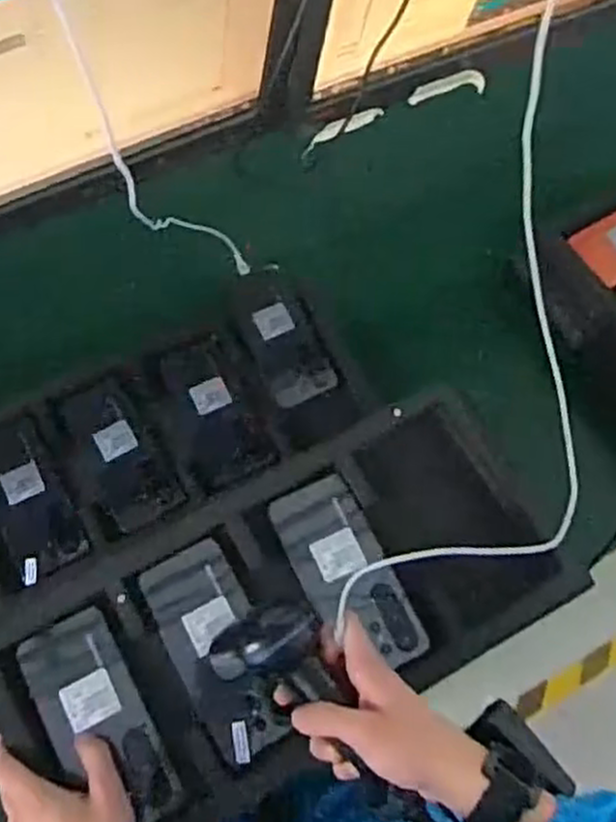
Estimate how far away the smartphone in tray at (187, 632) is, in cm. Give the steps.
Opposite edges: (173, 555), (269, 746)
Real size ≈ 17.6 cm
Size in the image = √((269 − 173)² + (746 − 555)²) = 214 px
Focal length ≈ 750 px
Distance from the camera = focal length × real size ÷ size in the image = 750 × 17.6 ÷ 214 = 61.7 cm
